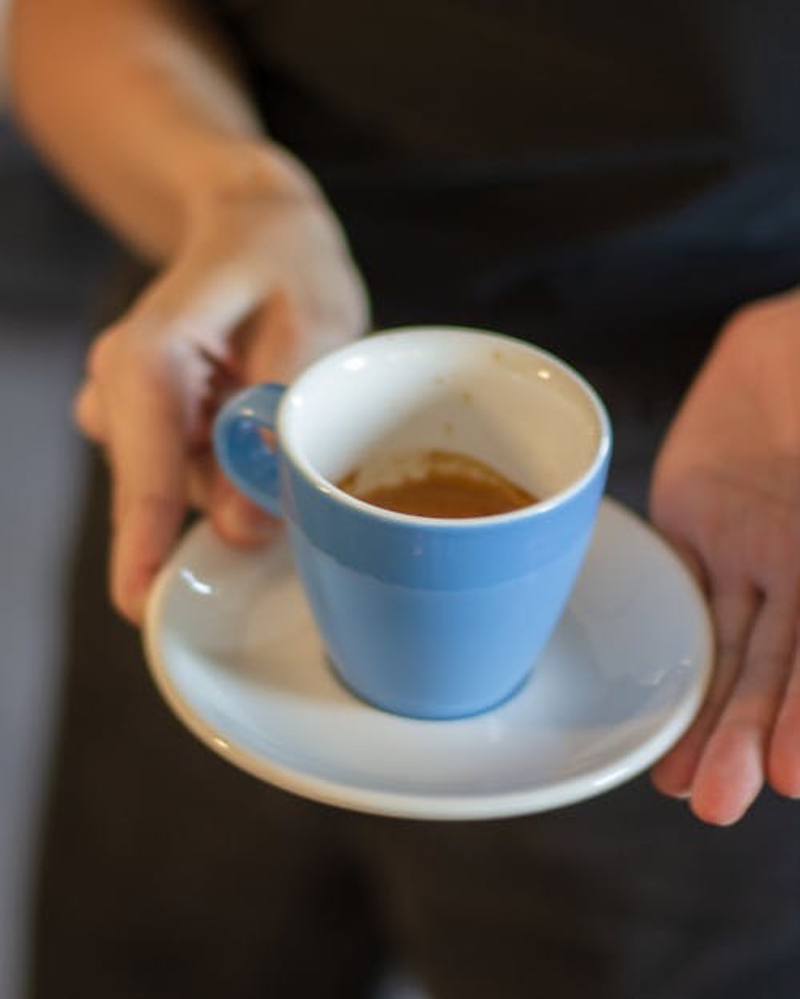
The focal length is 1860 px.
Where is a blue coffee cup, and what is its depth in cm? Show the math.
Location: (413, 565)
Edge pixels: (378, 334), (484, 708)
Size in pixels = sqrt((484 - 378)^2 + (708 - 334)^2) = 389 px
True size: about 8.0 cm
Distance from the camera = focal length * true size / size in pixels = 1860 * 8.0 / 389 = 38.3 cm
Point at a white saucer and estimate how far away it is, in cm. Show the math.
Location: (434, 764)
Edge pixels: (156, 678), (703, 692)
Size in pixels = sqrt((703 - 156)^2 + (692 - 678)^2) = 547 px
True size: about 11.4 cm
Distance from the camera = focal length * true size / size in pixels = 1860 * 11.4 / 547 = 38.8 cm
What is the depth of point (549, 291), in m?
0.493
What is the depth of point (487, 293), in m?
0.498
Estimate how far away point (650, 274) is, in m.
0.484
